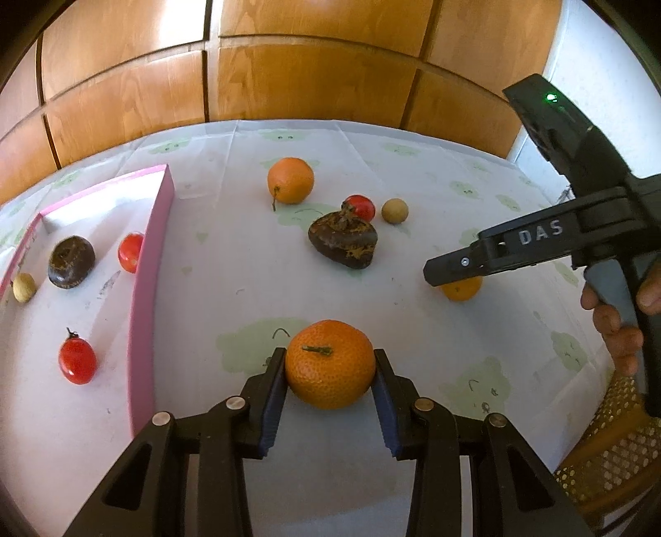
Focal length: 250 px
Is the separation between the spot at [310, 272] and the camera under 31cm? Yes.
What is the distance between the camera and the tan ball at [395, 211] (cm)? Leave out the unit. 21.7
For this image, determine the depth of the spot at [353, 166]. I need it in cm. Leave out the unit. 28.8
